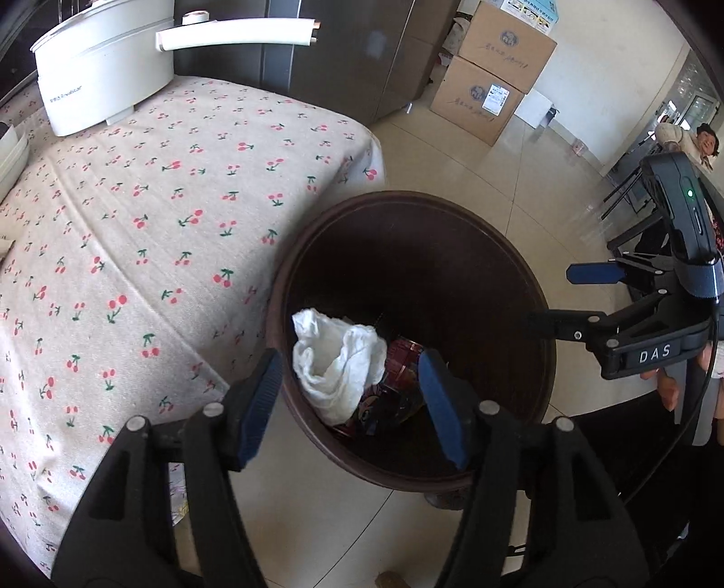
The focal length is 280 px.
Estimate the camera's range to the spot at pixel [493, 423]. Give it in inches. 2.6
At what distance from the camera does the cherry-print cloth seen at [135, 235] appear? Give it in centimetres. 14.3
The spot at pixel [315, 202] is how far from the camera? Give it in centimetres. 20.5
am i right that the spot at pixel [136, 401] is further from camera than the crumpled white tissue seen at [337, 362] no
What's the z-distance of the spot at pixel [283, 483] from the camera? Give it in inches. 13.4
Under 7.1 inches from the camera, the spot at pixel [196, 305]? yes
